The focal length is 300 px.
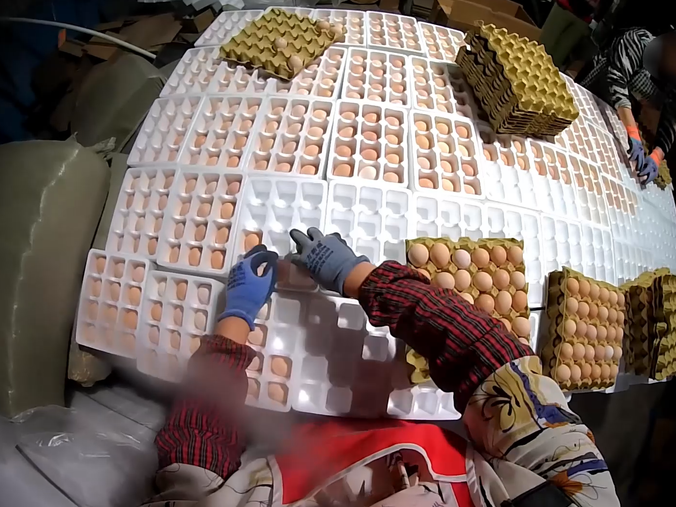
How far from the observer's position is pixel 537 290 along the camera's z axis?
23.79 inches

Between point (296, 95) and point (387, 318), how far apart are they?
1.991 feet

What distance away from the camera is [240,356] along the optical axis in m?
0.40

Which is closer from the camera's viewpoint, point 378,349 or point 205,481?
point 205,481

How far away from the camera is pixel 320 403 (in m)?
0.56

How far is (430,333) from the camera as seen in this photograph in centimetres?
35.2

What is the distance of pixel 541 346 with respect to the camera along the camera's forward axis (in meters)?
0.57

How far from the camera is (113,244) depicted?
24.24 inches

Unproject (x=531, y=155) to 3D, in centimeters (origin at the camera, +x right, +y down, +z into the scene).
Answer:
(56.1, -28.4, 68.8)

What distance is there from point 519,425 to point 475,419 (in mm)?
63

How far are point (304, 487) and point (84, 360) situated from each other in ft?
2.28

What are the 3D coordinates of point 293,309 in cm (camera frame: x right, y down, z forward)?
(-10.3, 13.1, 67.6)

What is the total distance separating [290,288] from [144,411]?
734 millimetres

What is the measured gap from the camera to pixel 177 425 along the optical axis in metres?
0.30

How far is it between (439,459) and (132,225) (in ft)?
2.58

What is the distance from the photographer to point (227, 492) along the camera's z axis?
21.0cm

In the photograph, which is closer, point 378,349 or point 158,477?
point 158,477

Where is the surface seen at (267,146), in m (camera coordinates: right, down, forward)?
(-0.173, -0.268, 0.694)

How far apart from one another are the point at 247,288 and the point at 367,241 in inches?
10.97

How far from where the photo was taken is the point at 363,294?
0.43 metres
